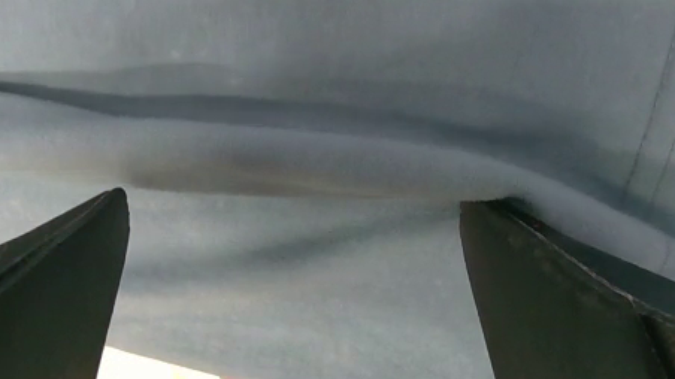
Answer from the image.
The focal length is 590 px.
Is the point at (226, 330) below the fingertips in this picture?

Yes.

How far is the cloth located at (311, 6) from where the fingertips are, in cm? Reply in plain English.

Roughly 5.0 cm.

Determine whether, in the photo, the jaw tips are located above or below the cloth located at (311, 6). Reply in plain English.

In the photo, the jaw tips are below the cloth located at (311, 6).

